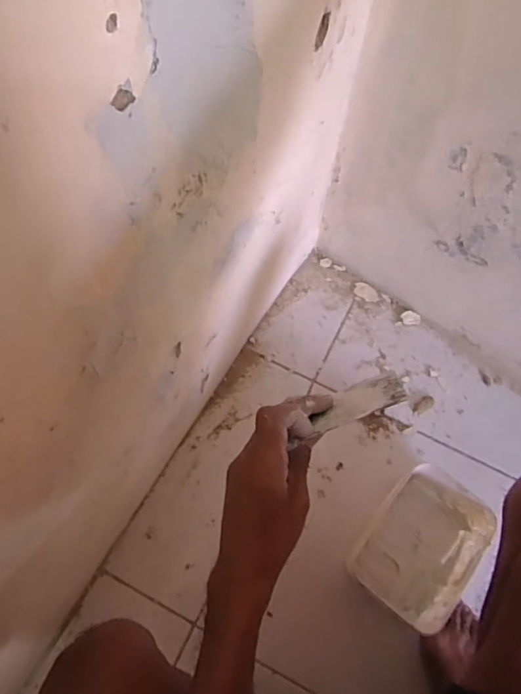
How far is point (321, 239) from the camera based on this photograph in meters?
0.900

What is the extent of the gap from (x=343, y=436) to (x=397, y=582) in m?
0.224

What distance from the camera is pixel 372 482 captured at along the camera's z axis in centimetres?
78.2

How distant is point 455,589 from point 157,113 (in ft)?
2.211

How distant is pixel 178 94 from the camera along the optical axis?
29.7 cm

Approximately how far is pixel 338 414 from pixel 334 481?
43.7 cm

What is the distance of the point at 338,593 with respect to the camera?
734 mm

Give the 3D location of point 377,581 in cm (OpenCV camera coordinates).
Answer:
(17.0, 33.9, 71.2)

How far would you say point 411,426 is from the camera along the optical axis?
814mm

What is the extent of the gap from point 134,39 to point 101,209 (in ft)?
0.288

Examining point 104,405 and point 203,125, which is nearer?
point 203,125

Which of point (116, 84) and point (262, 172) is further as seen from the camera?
point (262, 172)

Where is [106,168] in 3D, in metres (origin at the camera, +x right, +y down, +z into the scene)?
(-0.083, -0.097, 0.266)

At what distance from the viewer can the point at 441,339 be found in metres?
0.883

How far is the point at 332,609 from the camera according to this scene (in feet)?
2.381

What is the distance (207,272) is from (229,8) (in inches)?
9.42

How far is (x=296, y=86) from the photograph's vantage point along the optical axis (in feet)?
1.494

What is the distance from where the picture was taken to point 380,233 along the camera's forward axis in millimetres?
791

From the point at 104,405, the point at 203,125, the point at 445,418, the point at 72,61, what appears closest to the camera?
the point at 72,61

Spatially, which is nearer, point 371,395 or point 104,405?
point 371,395

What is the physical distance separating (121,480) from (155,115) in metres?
0.441

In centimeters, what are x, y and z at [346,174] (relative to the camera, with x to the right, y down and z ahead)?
(12.8, -25.7, 73.3)

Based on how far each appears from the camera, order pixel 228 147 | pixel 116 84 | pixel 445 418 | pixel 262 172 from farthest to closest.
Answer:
1. pixel 445 418
2. pixel 262 172
3. pixel 228 147
4. pixel 116 84
